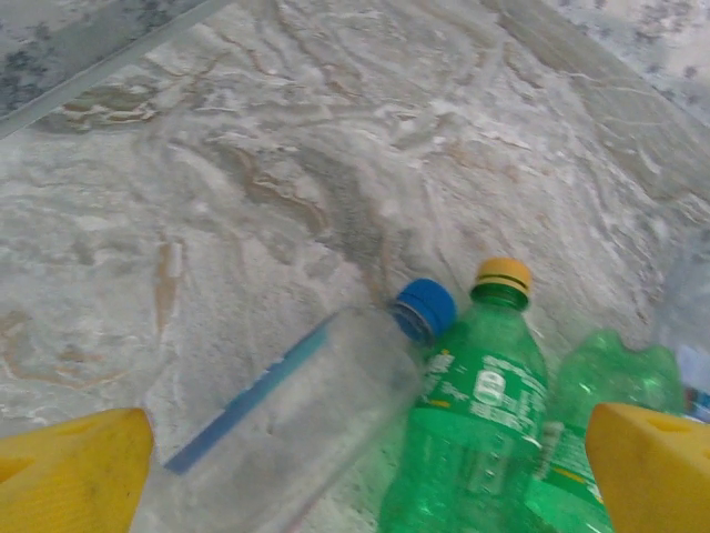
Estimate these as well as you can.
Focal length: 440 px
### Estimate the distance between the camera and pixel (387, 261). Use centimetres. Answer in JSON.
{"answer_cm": 26.5}

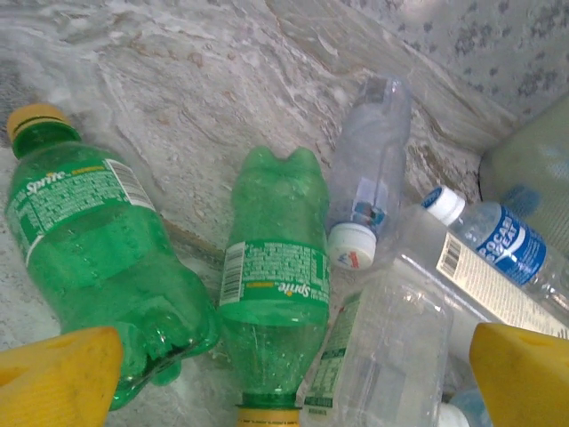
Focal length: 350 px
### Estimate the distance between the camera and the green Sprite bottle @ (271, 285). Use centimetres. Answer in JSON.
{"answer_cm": 16.6}

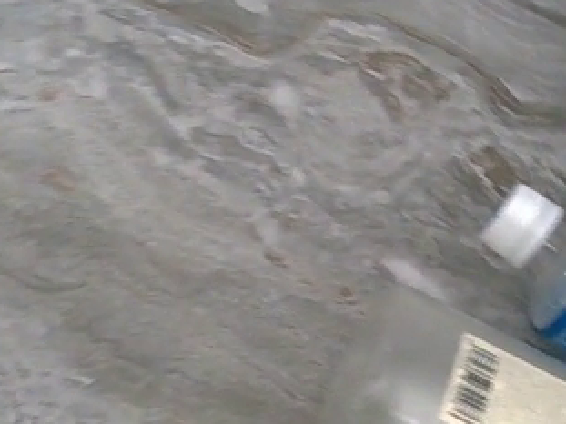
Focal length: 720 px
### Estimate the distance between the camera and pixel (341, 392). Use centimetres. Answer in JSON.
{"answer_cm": 25.7}

